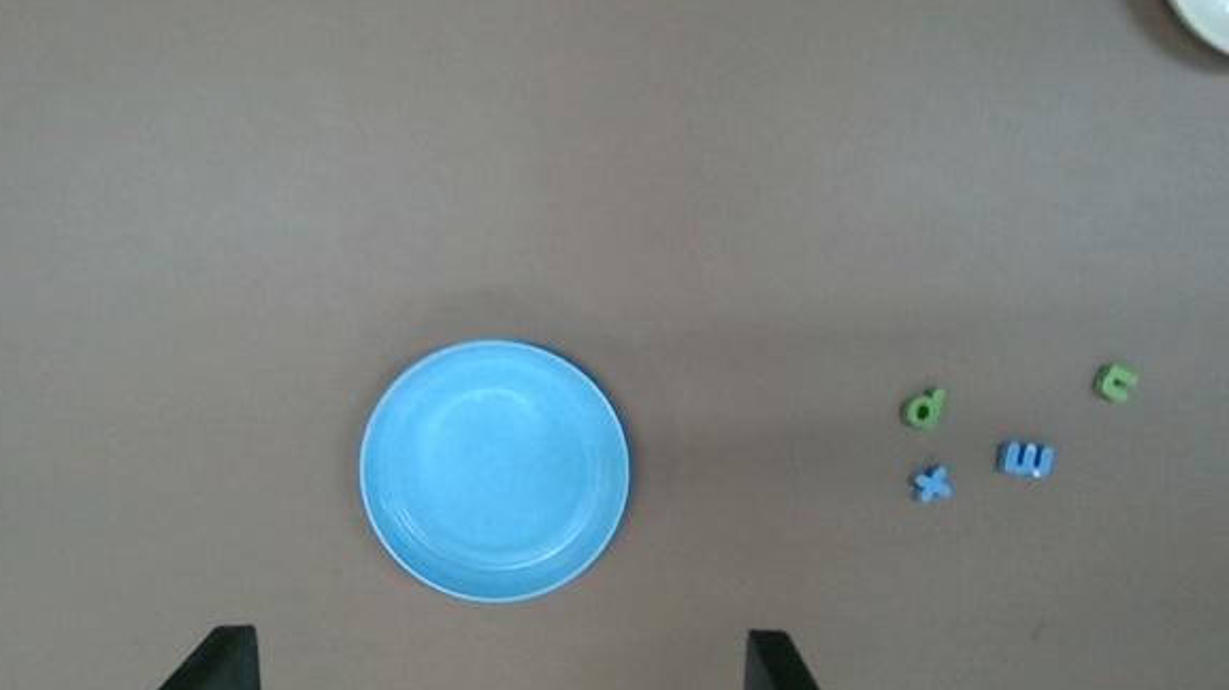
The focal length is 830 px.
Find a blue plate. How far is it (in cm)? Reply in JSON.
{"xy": [493, 471], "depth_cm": 63.4}
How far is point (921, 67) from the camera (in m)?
0.604
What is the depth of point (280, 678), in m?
0.657
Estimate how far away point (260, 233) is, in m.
0.610
